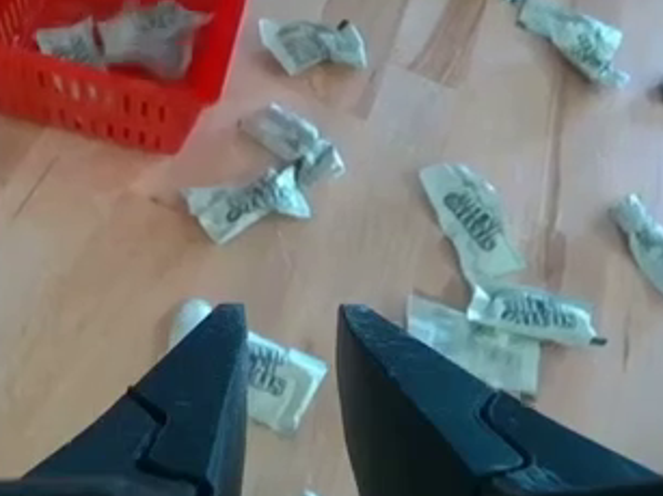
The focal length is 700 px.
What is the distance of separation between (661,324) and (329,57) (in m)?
0.203

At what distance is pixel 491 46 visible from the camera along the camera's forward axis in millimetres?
414

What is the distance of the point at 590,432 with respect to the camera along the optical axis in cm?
30.6

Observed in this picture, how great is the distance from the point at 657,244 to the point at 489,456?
0.328 metres

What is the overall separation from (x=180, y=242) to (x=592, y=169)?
0.735 ft

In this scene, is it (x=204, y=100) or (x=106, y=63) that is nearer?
(x=204, y=100)

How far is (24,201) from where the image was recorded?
0.907 ft

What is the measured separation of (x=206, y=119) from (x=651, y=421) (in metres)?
0.235

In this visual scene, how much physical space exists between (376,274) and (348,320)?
209 millimetres

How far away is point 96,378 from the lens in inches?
9.92

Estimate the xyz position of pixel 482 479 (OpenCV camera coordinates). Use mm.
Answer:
(13, 20, 65)

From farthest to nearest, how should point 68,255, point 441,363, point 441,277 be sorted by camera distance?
point 441,277 → point 68,255 → point 441,363

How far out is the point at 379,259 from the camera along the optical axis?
1.039 ft

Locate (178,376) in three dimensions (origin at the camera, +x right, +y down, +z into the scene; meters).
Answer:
(-0.017, 0.015, 0.079)

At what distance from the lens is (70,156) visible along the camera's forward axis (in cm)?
29.4

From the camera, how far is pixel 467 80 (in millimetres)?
394

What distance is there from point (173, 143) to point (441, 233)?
0.424 ft

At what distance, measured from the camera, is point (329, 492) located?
10.21 inches

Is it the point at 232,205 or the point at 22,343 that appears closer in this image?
the point at 22,343

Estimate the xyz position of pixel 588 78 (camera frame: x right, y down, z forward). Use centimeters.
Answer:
(14.6, -9.8, 42.4)

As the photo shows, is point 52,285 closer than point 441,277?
Yes

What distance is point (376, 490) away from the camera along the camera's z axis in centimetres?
9.1

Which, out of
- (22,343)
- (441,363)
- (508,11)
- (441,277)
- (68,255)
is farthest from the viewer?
(508,11)
